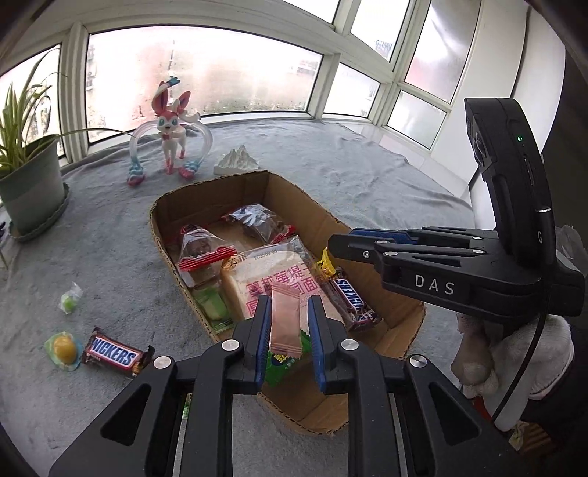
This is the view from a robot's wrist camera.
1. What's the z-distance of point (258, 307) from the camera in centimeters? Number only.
10.6
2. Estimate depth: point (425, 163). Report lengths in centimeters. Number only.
94.5
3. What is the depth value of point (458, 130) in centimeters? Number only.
97.5
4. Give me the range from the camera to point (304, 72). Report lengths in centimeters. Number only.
69.9
